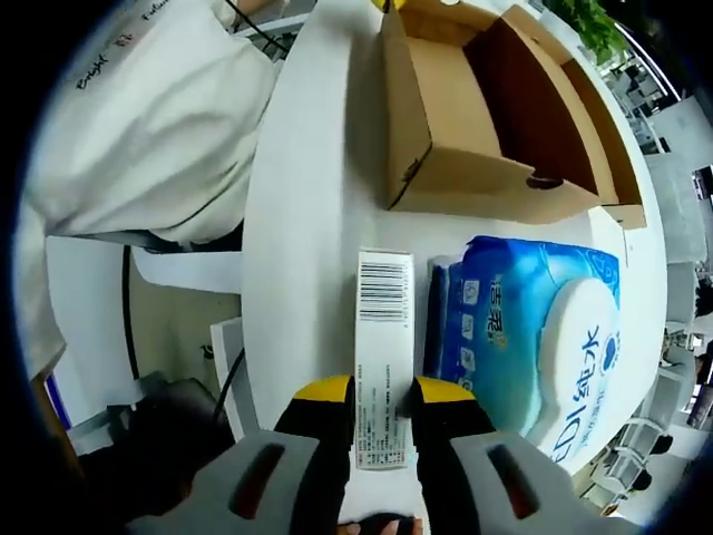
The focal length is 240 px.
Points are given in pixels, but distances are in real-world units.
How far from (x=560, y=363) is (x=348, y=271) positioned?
146mm

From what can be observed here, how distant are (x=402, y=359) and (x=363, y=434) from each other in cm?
4.2

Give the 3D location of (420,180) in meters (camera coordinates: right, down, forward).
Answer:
(0.025, -0.051, 0.121)

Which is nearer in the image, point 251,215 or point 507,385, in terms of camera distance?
point 507,385

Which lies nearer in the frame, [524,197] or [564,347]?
[564,347]

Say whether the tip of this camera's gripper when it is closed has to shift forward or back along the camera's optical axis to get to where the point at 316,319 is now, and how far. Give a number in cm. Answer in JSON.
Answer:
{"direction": "forward", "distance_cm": 3.9}

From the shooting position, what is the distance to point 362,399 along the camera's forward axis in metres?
0.095

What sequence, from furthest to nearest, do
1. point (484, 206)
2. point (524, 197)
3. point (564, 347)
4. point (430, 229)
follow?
1. point (430, 229)
2. point (484, 206)
3. point (524, 197)
4. point (564, 347)

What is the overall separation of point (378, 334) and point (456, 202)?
11.0cm

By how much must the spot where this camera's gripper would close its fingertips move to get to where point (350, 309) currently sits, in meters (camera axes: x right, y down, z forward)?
(-0.030, -0.028, 0.043)

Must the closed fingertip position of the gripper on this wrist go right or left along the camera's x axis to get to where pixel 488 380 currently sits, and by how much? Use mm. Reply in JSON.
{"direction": "right", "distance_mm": 41}

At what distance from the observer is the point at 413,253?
0.181 m

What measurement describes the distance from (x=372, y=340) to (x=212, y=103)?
28.0 centimetres

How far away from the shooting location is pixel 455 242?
0.186m

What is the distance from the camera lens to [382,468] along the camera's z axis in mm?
89

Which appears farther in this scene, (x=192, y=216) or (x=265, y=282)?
(x=192, y=216)

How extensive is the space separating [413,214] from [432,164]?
0.079 meters

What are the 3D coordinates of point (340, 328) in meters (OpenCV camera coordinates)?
(-0.026, 0.042, 0.169)

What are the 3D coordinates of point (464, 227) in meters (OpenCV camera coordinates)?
(0.075, -0.037, 0.188)

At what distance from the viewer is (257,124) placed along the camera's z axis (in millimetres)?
230

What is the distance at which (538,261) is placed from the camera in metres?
0.077

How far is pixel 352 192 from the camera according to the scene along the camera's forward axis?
17.7cm

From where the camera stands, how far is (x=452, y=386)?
9.4 cm

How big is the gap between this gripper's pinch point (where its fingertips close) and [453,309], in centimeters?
4.9

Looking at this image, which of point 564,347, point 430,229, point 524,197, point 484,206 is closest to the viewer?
point 564,347

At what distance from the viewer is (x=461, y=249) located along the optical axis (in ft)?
0.613

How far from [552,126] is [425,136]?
168mm
